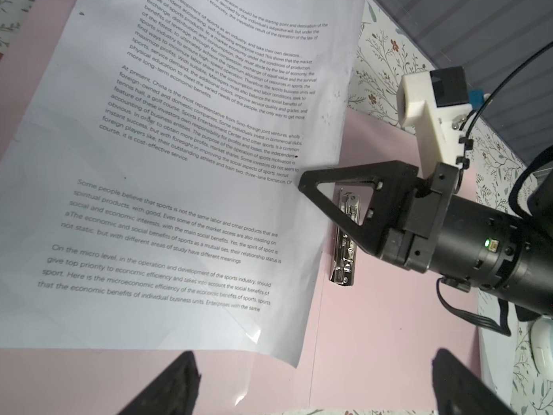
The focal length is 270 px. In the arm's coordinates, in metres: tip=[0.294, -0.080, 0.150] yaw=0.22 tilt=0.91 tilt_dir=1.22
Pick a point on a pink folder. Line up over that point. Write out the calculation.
Pink folder: pixel (9, 396)
Where the gripper would land: (209, 326)
Offset right in the image ≈ -0.100 m
Offset up in the image ≈ -0.025 m
Image right, in the arm's axes = (cos(yaw), sin(yaw)) = (cos(0.22), sin(0.22)) = (0.976, 0.218)
Image up, in the arm's axes = (-sin(yaw), cos(yaw)) = (-0.218, 0.976)
Move = offset right × image right + offset up × image up = -0.100 × (0.976, 0.218) + (-0.025) × (-0.218, 0.976) = (-0.092, -0.046) m
Goal = tip + move = (0.294, -0.080) + (-0.092, -0.046) = (0.202, -0.126) m
Distance to move = √((-0.092)² + (-0.046)²) = 0.103 m
Lined up to begin with (within 0.02 m)? 0.103 ≥ 0.02, so no
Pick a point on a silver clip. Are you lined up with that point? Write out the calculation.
Silver clip: pixel (344, 254)
Where the gripper would land: (209, 326)
Offset right in the image ≈ 0.131 m
Offset up in the image ≈ 0.057 m
Image right, in the arm's axes = (cos(yaw), sin(yaw)) = (cos(0.22), sin(0.22)) = (0.976, 0.218)
Image up, in the arm's axes = (-sin(yaw), cos(yaw)) = (-0.218, 0.976)
Move = offset right × image right + offset up × image up = 0.131 × (0.976, 0.218) + 0.057 × (-0.218, 0.976) = (0.115, 0.084) m
Goal = tip + move = (0.294, -0.080) + (0.115, 0.084) = (0.409, 0.004) m
Distance to move = √(0.115² + 0.084²) = 0.142 m
Lined up (within 0.02 m)? 0.142 ≥ 0.02, so no
